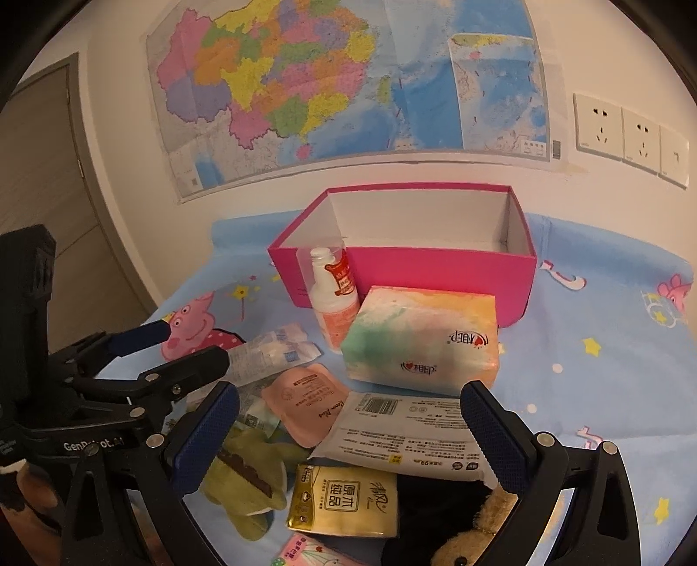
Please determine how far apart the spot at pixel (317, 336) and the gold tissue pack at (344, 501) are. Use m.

About 0.193 m.

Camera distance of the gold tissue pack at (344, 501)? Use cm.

The gold tissue pack at (344, 501) sits about 14.1 cm away.

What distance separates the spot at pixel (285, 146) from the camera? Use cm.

That's 42.8 cm.

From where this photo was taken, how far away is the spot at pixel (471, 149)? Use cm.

The depth is 31.1 cm.

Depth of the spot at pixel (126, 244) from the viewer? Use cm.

Roughly 100.7 cm.

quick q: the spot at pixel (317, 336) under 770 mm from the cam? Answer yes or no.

yes

